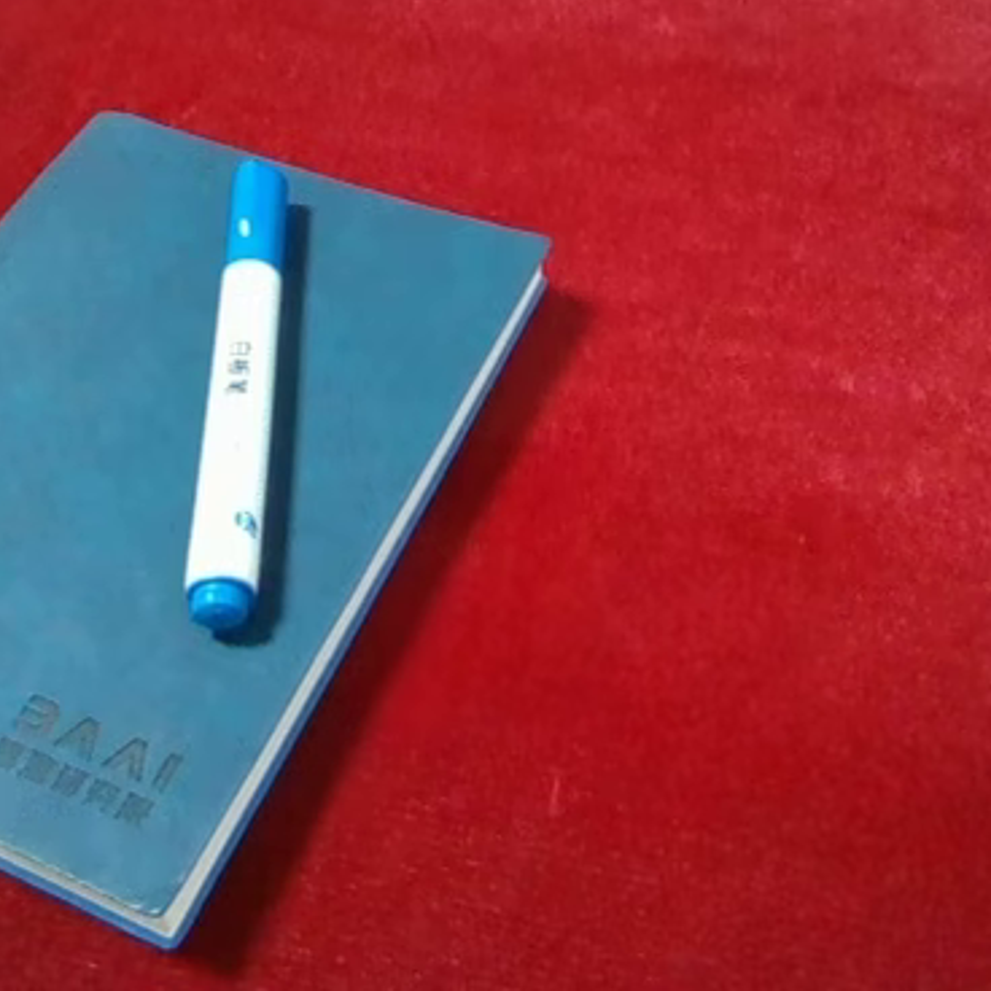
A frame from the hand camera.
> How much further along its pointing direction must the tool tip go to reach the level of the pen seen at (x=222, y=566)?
23.0 cm
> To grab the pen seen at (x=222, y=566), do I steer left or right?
Left
